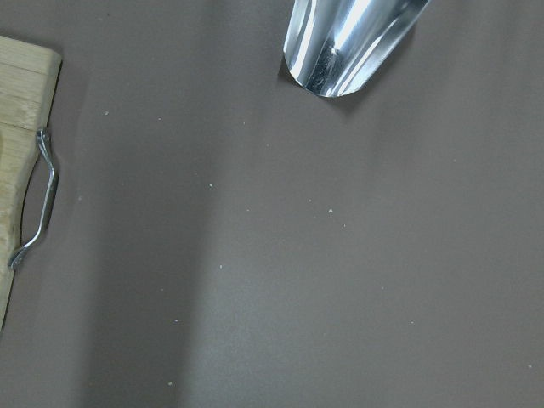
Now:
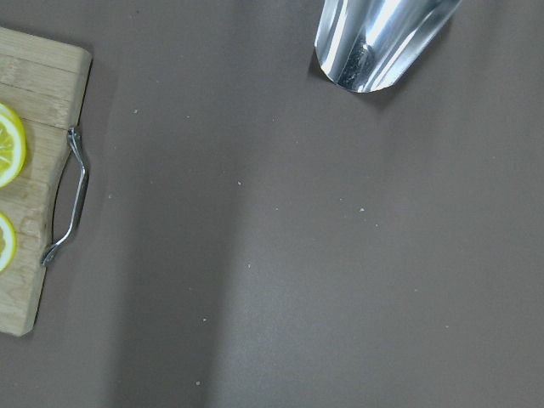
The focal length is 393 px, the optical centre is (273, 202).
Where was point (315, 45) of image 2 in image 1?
[284, 50]
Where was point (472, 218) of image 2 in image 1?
[435, 218]
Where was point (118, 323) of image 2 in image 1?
[89, 325]
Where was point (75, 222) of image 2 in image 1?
[44, 224]
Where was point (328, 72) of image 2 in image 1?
[297, 77]
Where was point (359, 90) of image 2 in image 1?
[326, 95]
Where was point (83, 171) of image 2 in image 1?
[53, 173]
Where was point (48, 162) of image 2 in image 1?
[16, 164]
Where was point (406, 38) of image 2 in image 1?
[372, 45]
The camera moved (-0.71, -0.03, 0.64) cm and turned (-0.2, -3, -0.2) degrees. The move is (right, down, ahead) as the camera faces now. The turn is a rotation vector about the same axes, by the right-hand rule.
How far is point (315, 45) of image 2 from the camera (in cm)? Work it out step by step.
Match in image 1: (284, 50)
Lens distortion: small
With the camera's turn undone = (284, 50) rotated by (0.2, 3, 0.2) degrees = (305, 48)
Shift in x = 305 − 315 = -10 px
Pixels from centre = 305 − 273 = 32 px
Depth = (focal length × move right − pixels from centre × move ahead) ÷ shift = (393 × (-0.71) − 32 × 0.64) ÷ (-10) = (-279.03 − 20.48) ÷ (-10) = -299.51 ÷ (-10) = 30.0 cm
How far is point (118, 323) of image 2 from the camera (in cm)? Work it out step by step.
Match in image 1: (89, 325)
Lens distortion: small
With the camera's turn undone = (89, 325) rotated by (0.2, 3, 0.2) degrees = (113, 320)
Shift in x = 113 − 118 = -5 px, too small to triangulate
Depth by eye ≈ 33.6 cm
